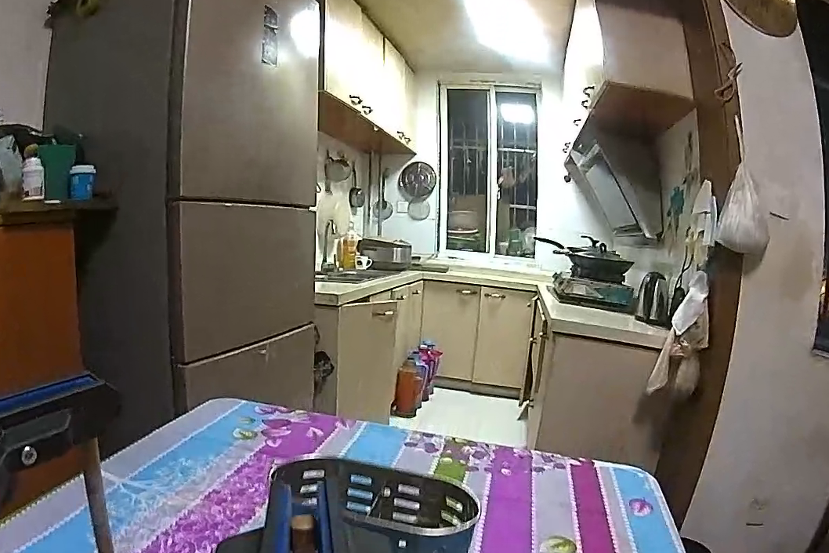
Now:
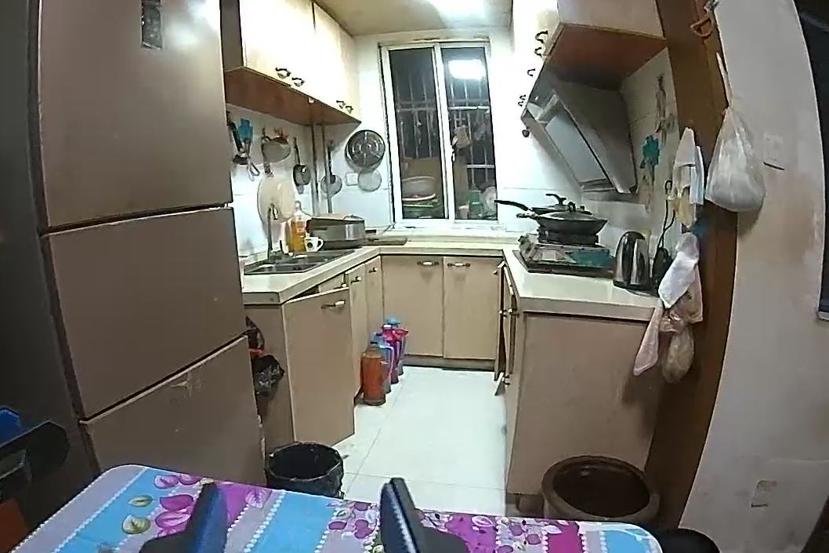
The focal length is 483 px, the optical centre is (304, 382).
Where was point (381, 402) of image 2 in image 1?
[411, 415]
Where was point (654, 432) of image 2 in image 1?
[661, 449]
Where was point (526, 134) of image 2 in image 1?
[567, 179]
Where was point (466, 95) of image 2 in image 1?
[515, 138]
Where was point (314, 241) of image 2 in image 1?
[364, 260]
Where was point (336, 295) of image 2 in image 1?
[386, 305]
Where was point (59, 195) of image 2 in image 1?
[190, 172]
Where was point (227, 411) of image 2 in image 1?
[291, 386]
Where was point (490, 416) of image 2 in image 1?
[512, 435]
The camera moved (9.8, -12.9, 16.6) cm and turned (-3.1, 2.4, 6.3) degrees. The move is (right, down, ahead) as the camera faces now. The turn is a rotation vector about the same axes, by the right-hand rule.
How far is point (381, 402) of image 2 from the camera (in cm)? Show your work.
In image 1: (411, 415)
Lens distortion: small
With the camera's turn undone = (411, 415) rotated by (3.1, -2.4, -6.3) degrees = (391, 378)
Shift in y = 378 - 402 = -24 px
Pixels from centre = 378 - 382 = -4 px
Depth = (focal length * move down - pixels from centre * move ahead) / shift = (483 * (-12.9) - (-4) * 16.6) / (-24) = (-6230.7 - (-66.4)) / (-24) = -6164.3 / (-24) = 256.8 cm
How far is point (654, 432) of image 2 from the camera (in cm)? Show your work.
In image 1: (661, 449)
Lens distortion: too large to triangulate
Depth ~ 128.7 cm
